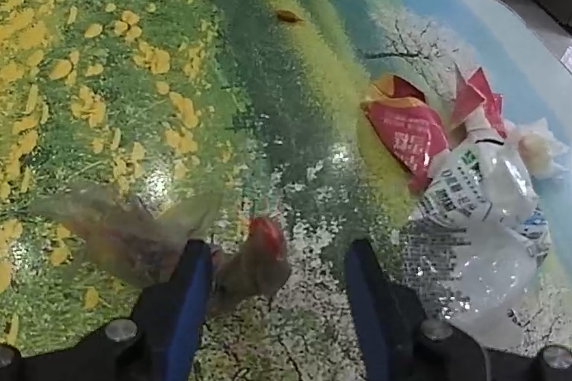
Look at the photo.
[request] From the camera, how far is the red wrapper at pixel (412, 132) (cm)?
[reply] 21.1
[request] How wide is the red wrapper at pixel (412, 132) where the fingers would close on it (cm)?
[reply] 3.3
